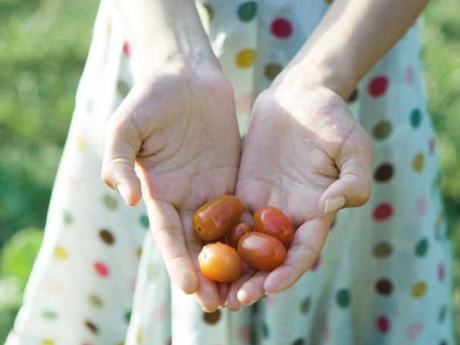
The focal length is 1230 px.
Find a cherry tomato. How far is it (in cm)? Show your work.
Position in the image: (217, 216)
Opposite edges: (195, 233), (239, 199)
Span in pixels = √((239 − 195)² + (233 − 199)²) = 56 px
True span ≈ 3.5 cm
Distance = focal length × true span / span in pixels = 1230 × 3.5 / 56 = 76.9 cm
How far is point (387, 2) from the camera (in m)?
0.81
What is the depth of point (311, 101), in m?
0.77
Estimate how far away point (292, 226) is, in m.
0.78
